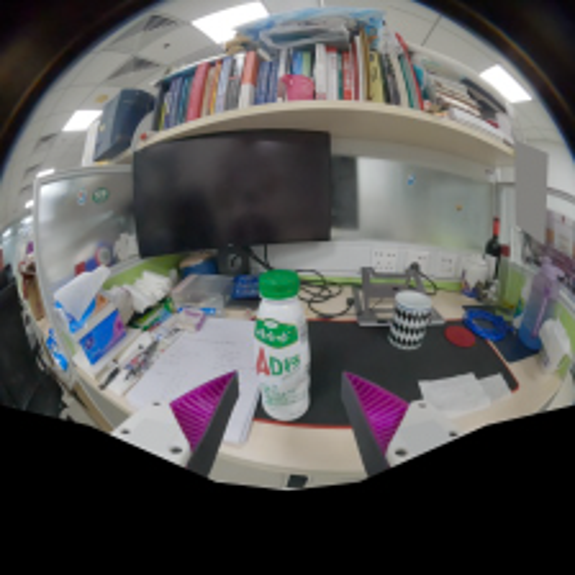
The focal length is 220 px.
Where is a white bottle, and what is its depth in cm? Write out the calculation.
Position in the image: (283, 352)
Opposite edges: (257, 345), (309, 345)
Apparent span = 309 - 257 = 52 px
Real span ≈ 5.2 cm
Depth = focal length · real span / apparent span = 220 · 5.2 / 52 = 22.0 cm
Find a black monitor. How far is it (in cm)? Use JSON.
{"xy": [234, 193], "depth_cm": 53.9}
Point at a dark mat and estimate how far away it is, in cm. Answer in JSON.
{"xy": [432, 358], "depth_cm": 34.8}
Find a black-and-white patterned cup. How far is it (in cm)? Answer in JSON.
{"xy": [414, 319], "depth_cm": 35.8}
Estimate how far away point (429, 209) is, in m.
0.588
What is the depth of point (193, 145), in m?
0.465
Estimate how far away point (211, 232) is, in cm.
57.0
